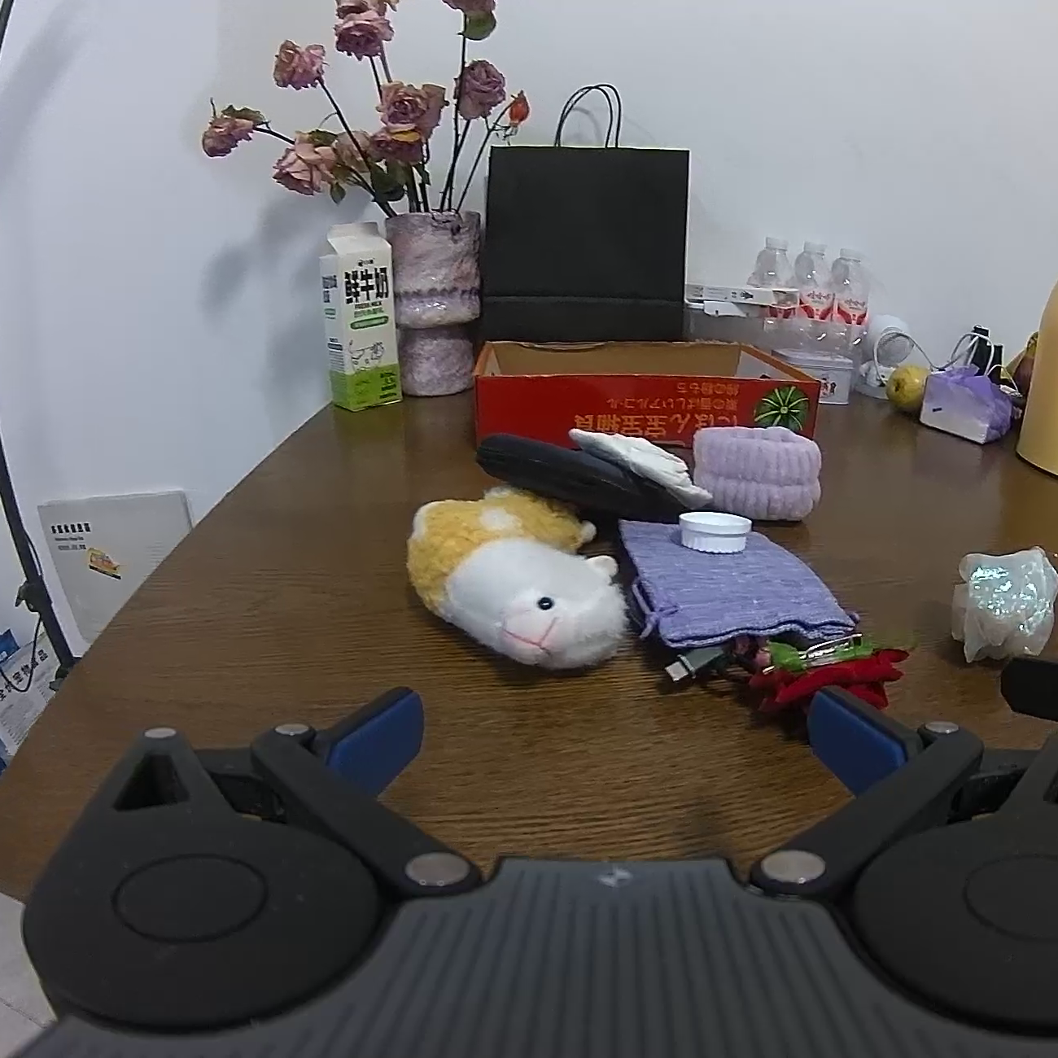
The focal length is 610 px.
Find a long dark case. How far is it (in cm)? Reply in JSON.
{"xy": [571, 481], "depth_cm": 32.6}
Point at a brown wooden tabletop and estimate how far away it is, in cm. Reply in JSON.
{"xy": [254, 570], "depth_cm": 34.0}
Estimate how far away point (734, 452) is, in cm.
40.1
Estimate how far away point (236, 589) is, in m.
0.32
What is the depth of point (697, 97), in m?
0.69
